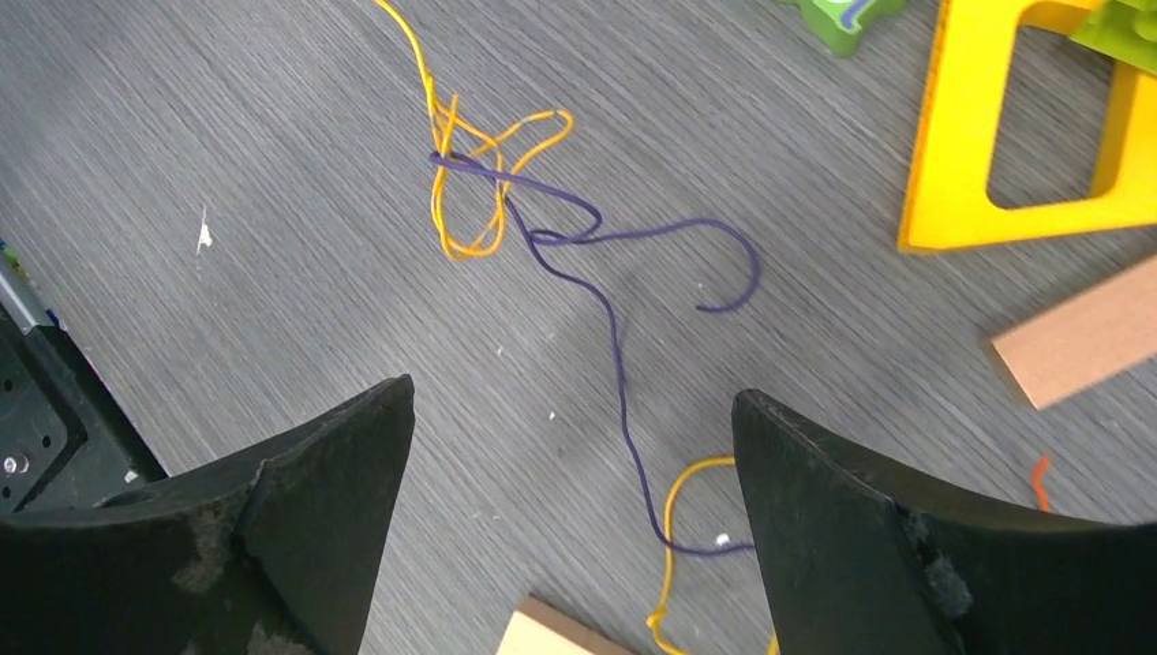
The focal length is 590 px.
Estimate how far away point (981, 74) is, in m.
0.186
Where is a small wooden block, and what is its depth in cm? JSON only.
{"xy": [1090, 337], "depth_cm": 18.1}
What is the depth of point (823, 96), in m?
0.214
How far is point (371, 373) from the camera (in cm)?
26.3
